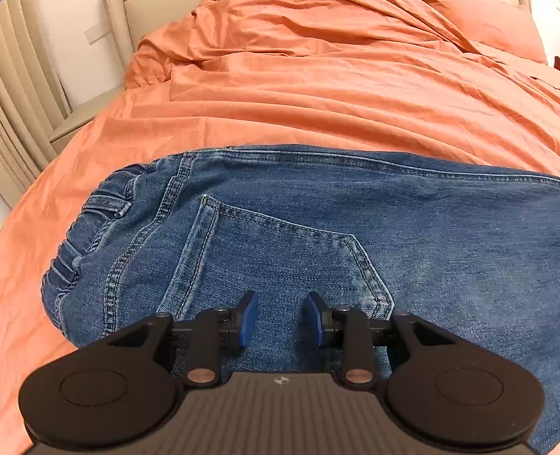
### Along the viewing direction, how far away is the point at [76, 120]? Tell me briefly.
In this image, the depth of the point at [76, 120] is roughly 88.0cm.

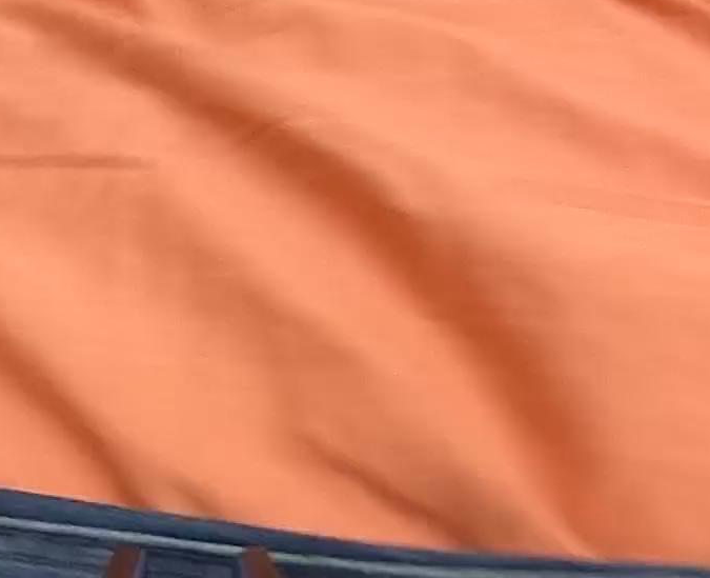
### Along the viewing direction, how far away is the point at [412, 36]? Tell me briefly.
In this image, the depth of the point at [412, 36] is roughly 34.8cm.

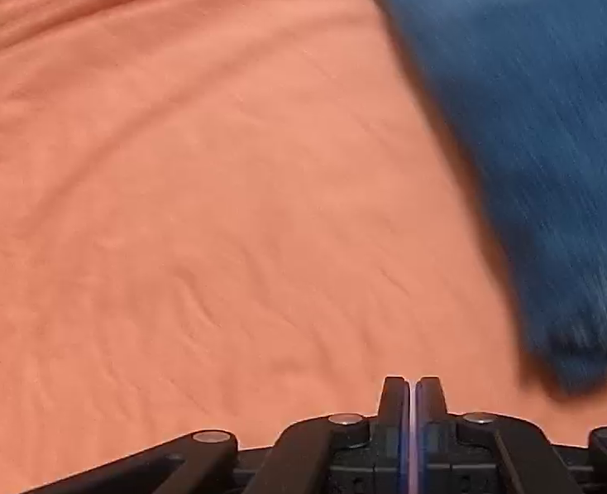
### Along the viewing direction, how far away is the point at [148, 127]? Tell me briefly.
In this image, the depth of the point at [148, 127] is roughly 31.6cm.

